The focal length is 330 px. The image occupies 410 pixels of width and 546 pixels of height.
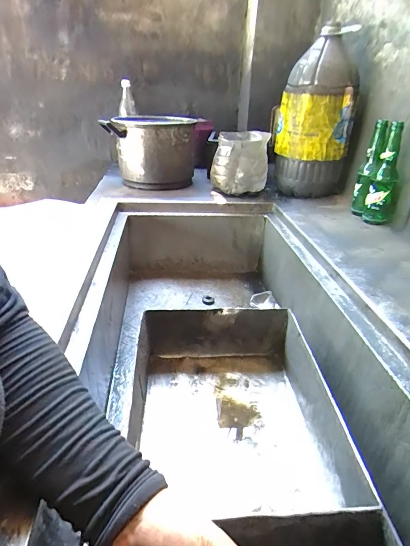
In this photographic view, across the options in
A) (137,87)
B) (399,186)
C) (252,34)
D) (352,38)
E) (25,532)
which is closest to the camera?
(25,532)

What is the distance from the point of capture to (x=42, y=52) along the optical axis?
51.10 inches

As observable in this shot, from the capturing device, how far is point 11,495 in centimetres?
27.8

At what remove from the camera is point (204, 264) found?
994 millimetres

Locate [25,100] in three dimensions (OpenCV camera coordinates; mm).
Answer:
(-754, -724, 1383)

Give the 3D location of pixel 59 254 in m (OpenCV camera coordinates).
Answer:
(-0.606, -0.077, 1.373)

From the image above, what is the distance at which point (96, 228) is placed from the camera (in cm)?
133.1

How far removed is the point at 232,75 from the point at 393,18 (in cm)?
86.6

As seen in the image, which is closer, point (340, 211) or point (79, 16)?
point (340, 211)

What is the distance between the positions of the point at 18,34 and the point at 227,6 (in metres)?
0.827

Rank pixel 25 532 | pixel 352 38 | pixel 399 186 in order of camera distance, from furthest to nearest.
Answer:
pixel 352 38, pixel 399 186, pixel 25 532

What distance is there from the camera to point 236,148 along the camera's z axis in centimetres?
91.5

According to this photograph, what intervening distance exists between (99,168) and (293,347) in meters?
1.277

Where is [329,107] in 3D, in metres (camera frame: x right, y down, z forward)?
(0.314, -0.417, 0.831)

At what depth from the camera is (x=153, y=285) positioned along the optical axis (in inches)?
35.36

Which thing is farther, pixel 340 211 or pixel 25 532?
pixel 340 211

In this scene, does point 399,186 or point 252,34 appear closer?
point 399,186

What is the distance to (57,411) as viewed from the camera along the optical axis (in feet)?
0.873

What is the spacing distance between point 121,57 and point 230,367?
1349 mm

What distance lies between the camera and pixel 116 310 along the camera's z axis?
790 millimetres

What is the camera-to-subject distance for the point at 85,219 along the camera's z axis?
4.437 ft

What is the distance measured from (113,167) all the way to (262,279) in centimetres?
73.2

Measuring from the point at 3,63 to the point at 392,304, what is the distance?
1612 millimetres
